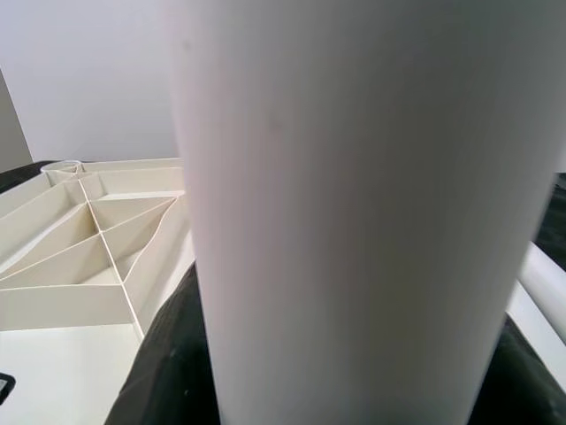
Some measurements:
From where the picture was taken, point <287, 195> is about 0.047m away.
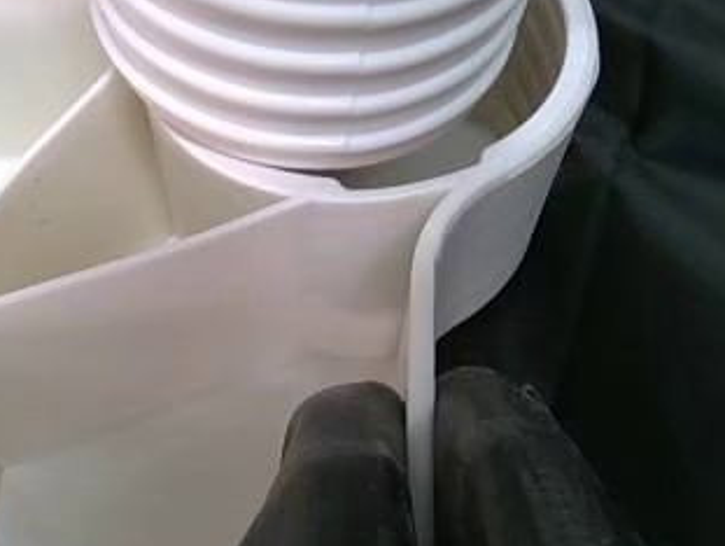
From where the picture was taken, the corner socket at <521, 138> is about 0.112m away.
